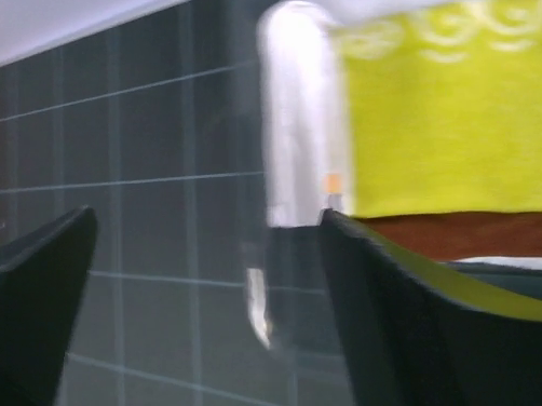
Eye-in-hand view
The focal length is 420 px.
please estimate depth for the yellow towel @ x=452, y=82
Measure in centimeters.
Around 25.6 cm.
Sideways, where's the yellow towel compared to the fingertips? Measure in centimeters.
Right by 14.8 cm.
